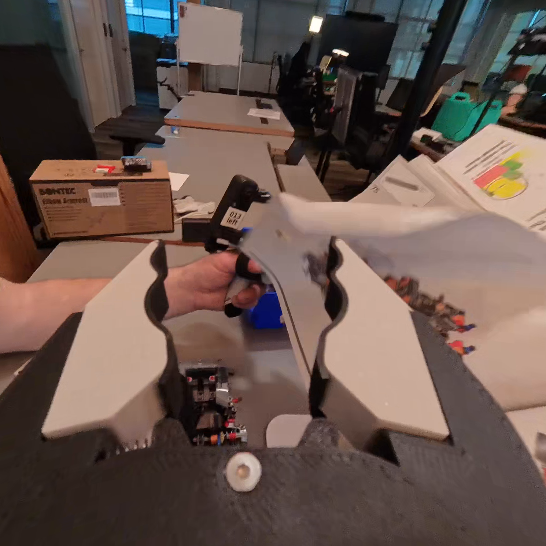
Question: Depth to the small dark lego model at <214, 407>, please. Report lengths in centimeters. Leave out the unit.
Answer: 39

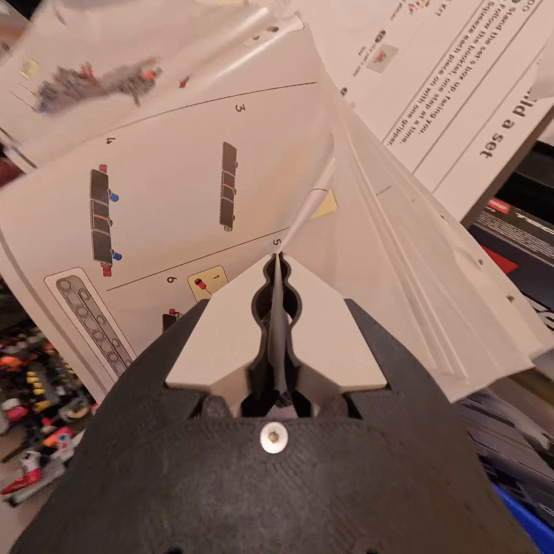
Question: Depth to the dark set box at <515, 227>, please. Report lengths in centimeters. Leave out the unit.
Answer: 15

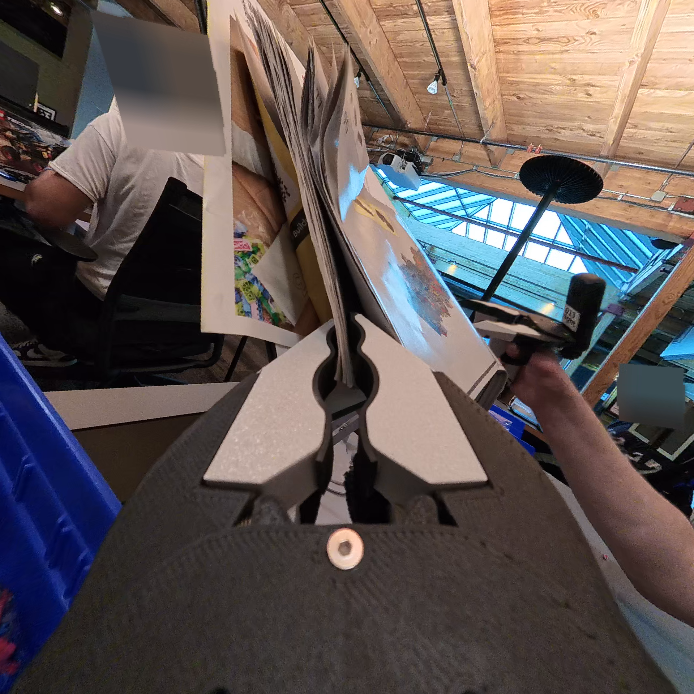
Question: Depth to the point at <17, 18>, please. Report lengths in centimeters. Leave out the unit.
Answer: 429

